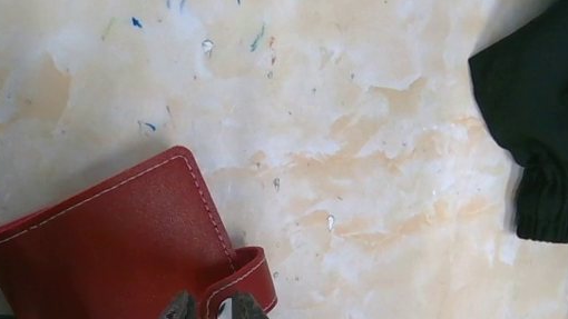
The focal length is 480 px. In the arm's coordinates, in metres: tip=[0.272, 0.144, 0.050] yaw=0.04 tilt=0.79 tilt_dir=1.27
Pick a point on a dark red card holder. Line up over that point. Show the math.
Dark red card holder: at (94, 260)
Spot straight below the gripper: (204, 290)
Offset right in the image ~ -0.035 m
Offset up in the image ~ 0.011 m
Image right, in the arm's axes = (cos(yaw), sin(yaw)) = (cos(0.04), sin(0.04)) = (0.999, 0.040)
Image up, in the arm's axes = (-sin(yaw), cos(yaw)) = (-0.040, 0.999)
Move = offset right * image right + offset up * image up = -0.035 * (0.999, 0.040) + 0.011 * (-0.040, 0.999) = (-0.035, 0.010) m
New position = tip + move = (0.272, 0.144) + (-0.035, 0.010) = (0.237, 0.154) m
Distance to move = sqrt((-0.035)**2 + 0.010**2) = 0.036 m
Lined up before the move (within 0.02 m)? 0.036 >= 0.02, so no
